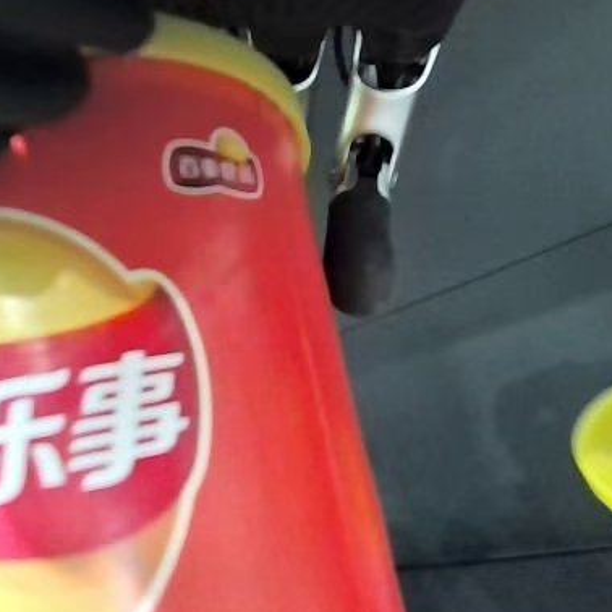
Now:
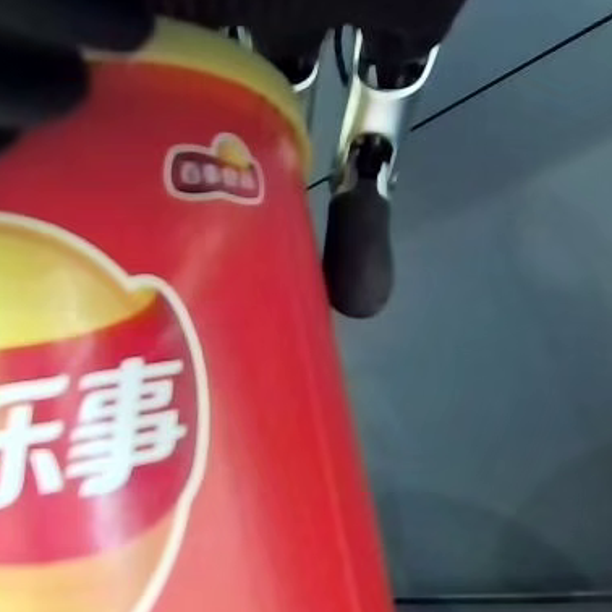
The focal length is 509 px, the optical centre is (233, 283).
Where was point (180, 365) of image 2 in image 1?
moved
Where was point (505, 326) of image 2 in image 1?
[468, 409]
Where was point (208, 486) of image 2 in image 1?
moved
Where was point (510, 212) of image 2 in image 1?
[464, 346]
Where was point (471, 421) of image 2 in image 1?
[452, 462]
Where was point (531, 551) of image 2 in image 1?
[497, 533]
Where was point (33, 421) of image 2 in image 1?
moved
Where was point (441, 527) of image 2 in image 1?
[439, 521]
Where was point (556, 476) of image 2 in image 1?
[507, 492]
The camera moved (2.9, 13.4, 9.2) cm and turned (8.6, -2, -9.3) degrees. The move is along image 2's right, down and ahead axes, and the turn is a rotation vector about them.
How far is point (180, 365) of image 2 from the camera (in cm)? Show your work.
Match in image 1: it moved, so can't triangulate
Depth by eye ≈ 6.0 cm
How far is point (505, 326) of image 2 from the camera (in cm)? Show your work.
Match in image 1: (468, 409)
Lens distortion: small
Corrected for the turn = (468, 409) rotated by (-8.6, 2, 9.3) degrees = (472, 538)
Disparity in y = 538 - 326 = 212 px
Pixels from centre = 538 - 283 = 255 px
Depth = (focal length * move down - pixels from centre * move ahead) / disparity = (509 * 13.4 - 255 * 9.2) / 212 = (6820.6 - 2346) / 212 = 4474.6 / 212 = 21.1 cm
